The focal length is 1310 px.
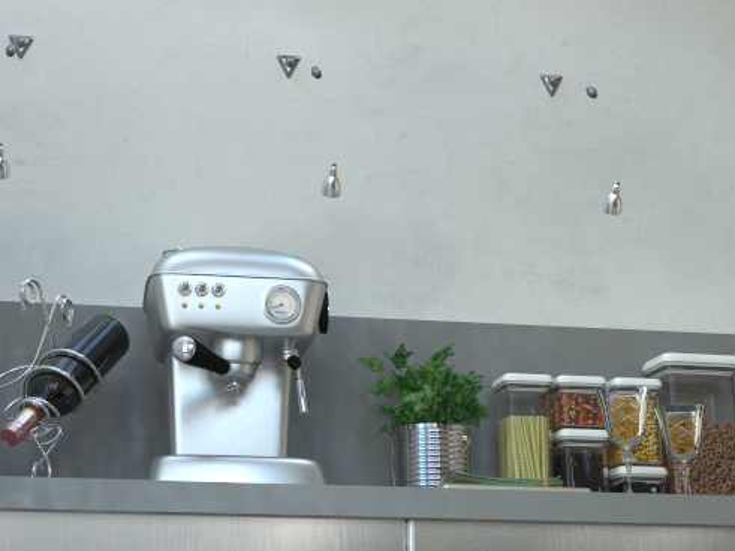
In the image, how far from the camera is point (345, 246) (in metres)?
2.84

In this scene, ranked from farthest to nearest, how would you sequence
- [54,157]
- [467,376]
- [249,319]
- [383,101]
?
1. [383,101]
2. [54,157]
3. [467,376]
4. [249,319]

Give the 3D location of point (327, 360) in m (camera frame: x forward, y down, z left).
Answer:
(2.75, 0.18, 0.09)

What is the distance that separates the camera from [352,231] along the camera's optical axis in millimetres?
2848

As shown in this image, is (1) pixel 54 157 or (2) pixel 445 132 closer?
(1) pixel 54 157

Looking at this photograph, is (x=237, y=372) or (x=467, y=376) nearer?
(x=237, y=372)

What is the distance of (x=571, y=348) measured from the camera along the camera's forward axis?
9.40 feet

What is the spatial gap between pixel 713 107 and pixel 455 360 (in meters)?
0.89

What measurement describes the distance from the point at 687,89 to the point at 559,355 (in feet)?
2.41

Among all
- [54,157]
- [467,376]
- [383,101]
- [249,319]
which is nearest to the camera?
[249,319]

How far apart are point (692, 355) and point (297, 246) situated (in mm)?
859

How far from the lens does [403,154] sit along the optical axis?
2.92m

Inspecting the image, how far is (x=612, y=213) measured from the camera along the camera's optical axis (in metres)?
2.65

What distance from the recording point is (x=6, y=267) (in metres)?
2.67

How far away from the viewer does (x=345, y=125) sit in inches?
115

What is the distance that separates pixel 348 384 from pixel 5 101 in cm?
94

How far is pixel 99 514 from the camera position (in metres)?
2.05

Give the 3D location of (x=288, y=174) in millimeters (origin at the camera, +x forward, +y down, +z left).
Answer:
(2854, -218, 172)

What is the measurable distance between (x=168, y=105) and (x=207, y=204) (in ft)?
0.78

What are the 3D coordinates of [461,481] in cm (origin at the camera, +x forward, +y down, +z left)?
(233, 37, -16)

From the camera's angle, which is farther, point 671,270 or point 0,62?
point 671,270

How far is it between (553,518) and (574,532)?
5cm

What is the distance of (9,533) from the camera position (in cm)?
201
